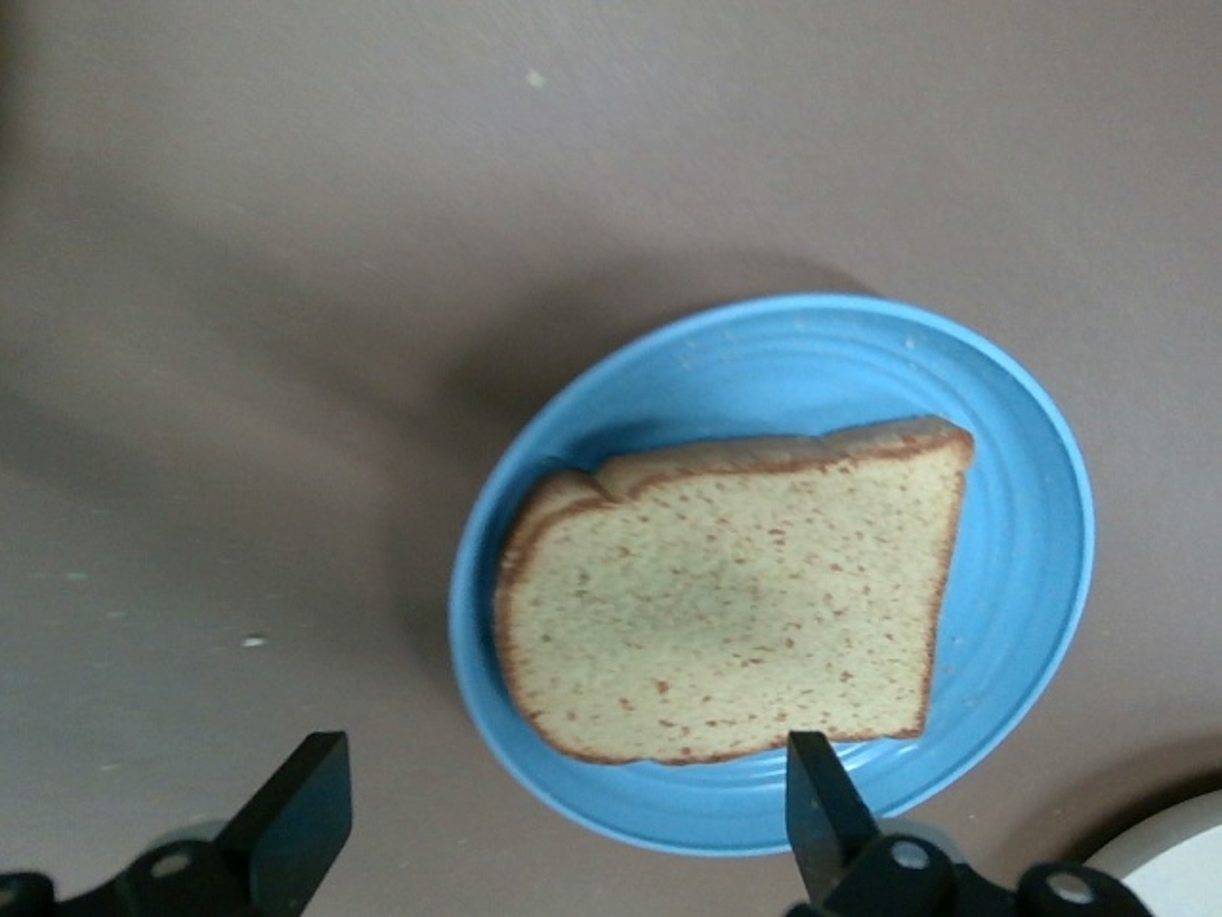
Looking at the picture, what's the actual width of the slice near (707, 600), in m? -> 0.137 metres wide.
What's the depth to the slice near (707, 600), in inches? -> Depth: 8.7 inches.
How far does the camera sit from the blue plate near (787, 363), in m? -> Close to 0.209 metres.
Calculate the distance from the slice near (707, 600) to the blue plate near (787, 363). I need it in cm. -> Best guess: 7.3 centimetres.
